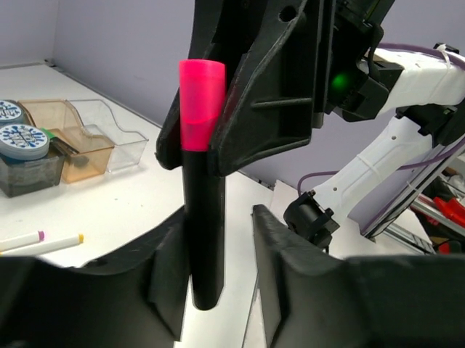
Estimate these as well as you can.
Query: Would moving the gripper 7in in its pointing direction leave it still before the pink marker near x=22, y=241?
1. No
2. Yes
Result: 1. No
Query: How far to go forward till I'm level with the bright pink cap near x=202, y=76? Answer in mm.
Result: 15mm
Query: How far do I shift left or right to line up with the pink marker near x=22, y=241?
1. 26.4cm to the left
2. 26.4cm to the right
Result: 1. 26.4cm to the left
